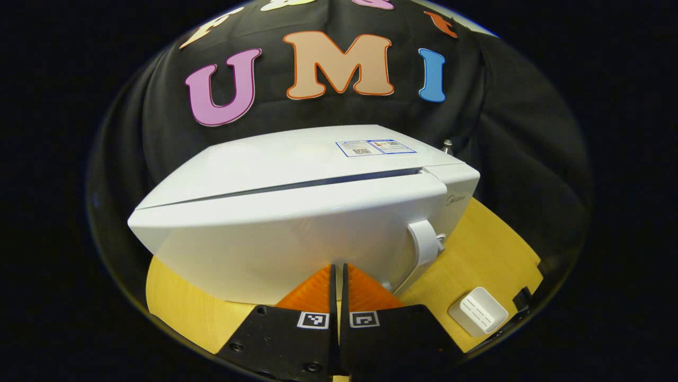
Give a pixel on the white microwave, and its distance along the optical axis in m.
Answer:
(296, 175), 0.125 m

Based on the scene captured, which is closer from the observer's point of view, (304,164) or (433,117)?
(304,164)

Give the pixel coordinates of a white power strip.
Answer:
[478,312]

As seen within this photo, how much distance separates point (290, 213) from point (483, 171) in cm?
94.6

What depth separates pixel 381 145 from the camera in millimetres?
193

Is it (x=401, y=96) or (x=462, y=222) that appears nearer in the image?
(x=462, y=222)

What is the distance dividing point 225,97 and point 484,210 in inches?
36.97

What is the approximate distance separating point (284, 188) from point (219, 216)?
51 mm

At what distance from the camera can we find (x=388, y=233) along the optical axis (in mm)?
122

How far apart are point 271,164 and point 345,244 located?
0.10 m

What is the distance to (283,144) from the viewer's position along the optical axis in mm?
209

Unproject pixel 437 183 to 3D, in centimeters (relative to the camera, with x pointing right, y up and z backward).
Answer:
(7.7, 1.1, -11.7)

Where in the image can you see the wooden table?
(492, 254)

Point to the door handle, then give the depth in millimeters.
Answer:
(424,241), 112 millimeters

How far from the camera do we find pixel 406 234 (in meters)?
0.13

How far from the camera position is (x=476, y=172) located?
0.14m

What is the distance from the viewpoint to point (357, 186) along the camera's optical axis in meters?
0.11

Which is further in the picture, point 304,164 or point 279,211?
point 304,164

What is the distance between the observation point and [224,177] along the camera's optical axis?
0.13 meters

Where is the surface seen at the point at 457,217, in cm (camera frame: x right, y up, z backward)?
(14.2, -3.0, -16.6)

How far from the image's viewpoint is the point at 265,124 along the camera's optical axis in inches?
17.88
